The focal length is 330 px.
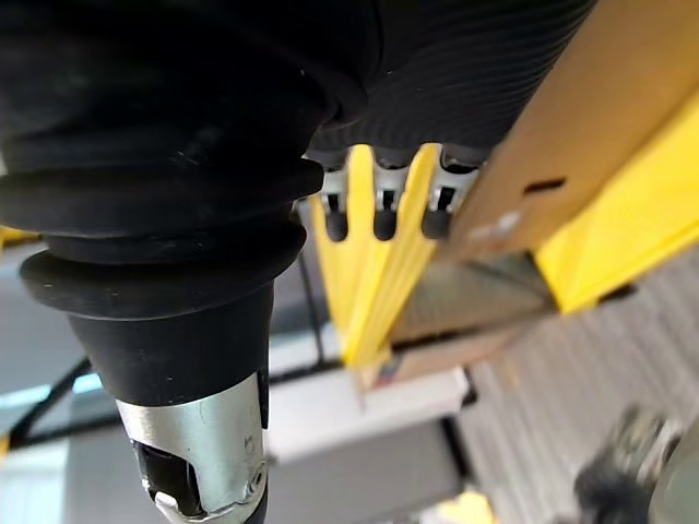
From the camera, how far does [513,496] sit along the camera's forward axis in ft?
4.319

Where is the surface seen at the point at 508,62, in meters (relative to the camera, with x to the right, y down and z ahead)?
(0.039, -0.049, 0.075)

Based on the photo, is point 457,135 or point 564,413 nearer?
point 457,135

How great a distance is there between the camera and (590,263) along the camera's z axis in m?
0.605

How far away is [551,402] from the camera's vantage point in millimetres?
1014

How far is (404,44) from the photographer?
0.218ft

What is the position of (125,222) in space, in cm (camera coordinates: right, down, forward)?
(-3.2, -0.8, 4.9)

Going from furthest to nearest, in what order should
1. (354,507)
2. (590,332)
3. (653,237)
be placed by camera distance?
(354,507), (590,332), (653,237)

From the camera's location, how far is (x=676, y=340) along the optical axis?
25.56 inches

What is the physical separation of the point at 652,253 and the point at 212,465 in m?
0.660

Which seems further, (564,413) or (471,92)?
(564,413)

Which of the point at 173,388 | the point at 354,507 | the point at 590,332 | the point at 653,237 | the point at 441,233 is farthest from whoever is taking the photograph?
the point at 354,507

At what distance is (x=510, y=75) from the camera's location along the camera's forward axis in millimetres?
79

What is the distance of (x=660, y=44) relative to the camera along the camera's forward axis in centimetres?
35.5

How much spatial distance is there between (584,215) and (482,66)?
2.174 feet

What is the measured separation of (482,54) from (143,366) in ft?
0.317

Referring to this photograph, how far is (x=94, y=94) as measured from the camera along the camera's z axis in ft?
0.133

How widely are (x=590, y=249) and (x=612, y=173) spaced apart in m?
0.139

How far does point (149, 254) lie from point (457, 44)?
73mm

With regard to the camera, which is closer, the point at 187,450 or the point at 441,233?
the point at 187,450

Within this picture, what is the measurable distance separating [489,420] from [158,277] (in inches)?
63.44

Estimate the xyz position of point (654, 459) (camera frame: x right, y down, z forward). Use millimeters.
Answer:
(309, 180, 315)

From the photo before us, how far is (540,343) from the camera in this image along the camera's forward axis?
39.98 inches
